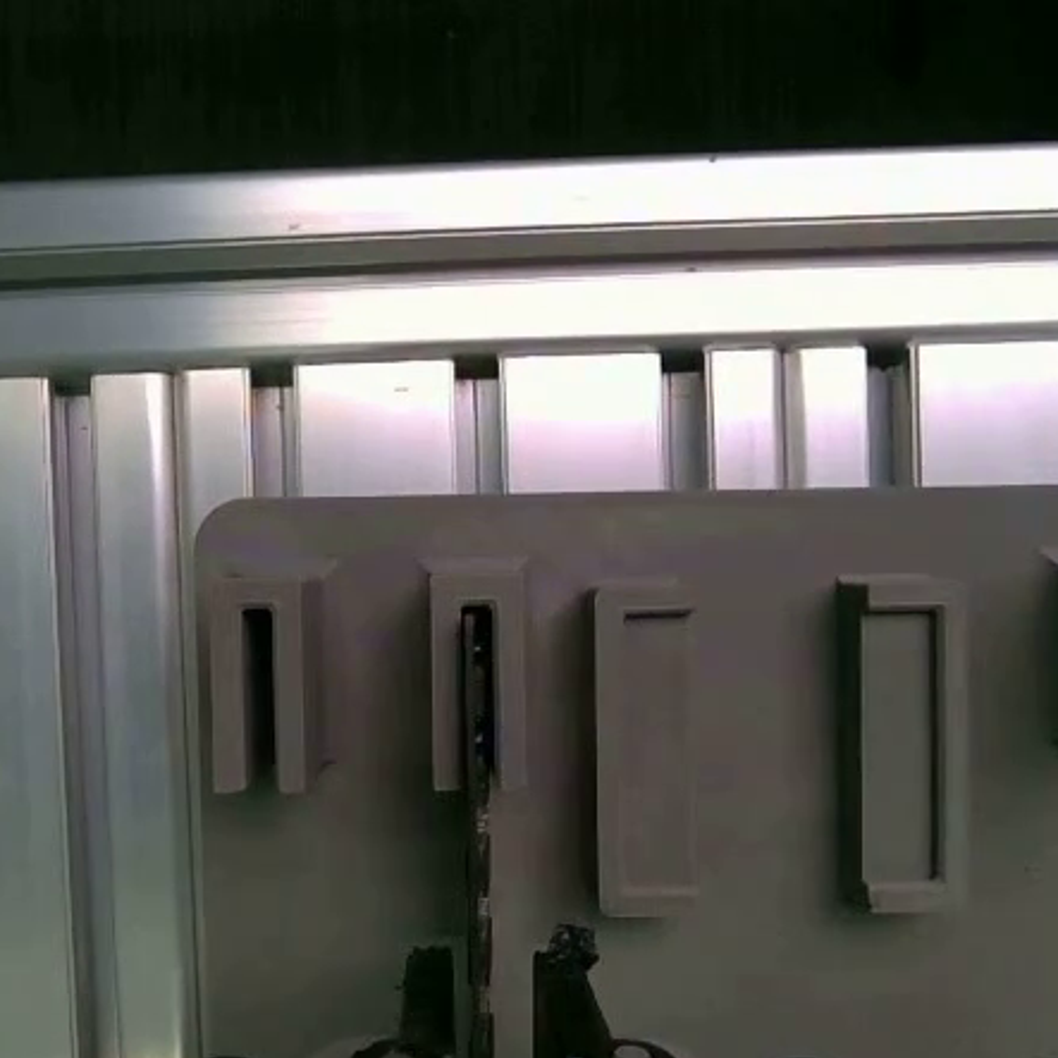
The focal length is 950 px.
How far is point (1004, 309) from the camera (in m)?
0.180
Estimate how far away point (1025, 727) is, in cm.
17.6
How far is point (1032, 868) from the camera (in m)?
0.177
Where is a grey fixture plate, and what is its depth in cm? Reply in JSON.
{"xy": [1044, 944], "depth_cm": 17.7}
